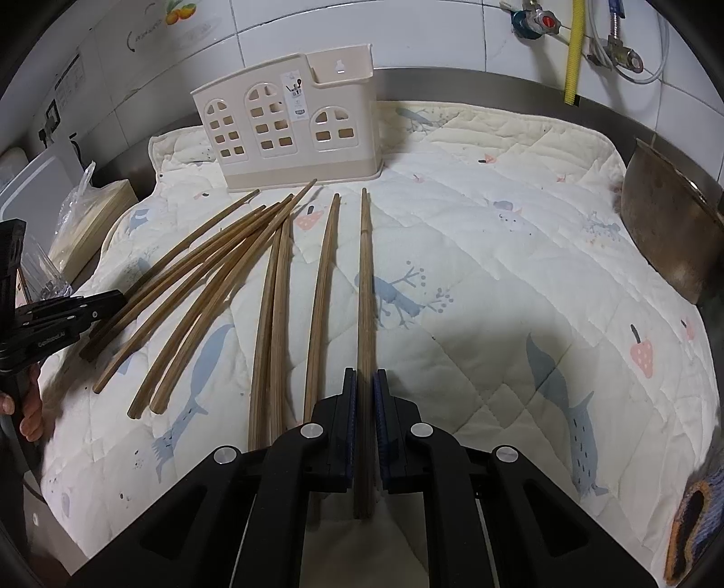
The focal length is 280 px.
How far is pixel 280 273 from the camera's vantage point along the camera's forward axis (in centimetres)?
17.8

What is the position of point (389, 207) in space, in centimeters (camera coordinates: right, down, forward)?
(2.4, -8.4, 22.2)

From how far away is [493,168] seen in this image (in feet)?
0.860

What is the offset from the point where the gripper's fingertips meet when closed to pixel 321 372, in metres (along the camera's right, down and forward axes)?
(-0.021, -0.004, 0.006)

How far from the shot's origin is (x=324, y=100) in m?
0.197

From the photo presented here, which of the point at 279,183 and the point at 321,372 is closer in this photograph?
the point at 321,372

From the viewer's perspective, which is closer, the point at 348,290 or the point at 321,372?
the point at 321,372

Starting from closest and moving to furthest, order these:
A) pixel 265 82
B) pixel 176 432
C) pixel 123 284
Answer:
1. pixel 176 432
2. pixel 265 82
3. pixel 123 284

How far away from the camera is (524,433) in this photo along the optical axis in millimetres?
100

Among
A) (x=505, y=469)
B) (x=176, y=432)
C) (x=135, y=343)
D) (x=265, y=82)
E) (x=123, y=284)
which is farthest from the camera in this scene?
(x=123, y=284)

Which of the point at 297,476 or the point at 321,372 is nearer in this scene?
the point at 297,476

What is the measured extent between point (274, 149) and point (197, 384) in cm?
23.2

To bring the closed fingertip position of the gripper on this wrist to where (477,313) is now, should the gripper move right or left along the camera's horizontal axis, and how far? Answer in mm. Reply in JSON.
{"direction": "right", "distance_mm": 63}

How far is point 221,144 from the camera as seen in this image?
246mm

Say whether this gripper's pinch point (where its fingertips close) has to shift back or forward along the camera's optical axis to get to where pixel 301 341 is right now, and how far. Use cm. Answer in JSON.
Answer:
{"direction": "forward", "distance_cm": 1.9}

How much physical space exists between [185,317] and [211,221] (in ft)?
0.421

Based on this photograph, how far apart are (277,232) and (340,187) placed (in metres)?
0.086

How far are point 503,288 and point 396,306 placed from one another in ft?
0.224

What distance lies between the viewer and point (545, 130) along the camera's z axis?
9.67 inches

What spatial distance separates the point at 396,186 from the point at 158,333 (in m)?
0.241

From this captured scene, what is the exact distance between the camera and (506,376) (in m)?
0.119

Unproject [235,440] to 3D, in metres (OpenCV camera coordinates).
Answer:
(-0.061, 0.064, 0.114)

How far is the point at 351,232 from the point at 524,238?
13.4 cm

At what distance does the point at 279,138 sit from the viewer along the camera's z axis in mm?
232

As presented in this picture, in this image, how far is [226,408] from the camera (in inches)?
4.97

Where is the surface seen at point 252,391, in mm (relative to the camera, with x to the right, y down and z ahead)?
(-54, 41, 127)

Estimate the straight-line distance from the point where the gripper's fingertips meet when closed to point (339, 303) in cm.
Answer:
5.3
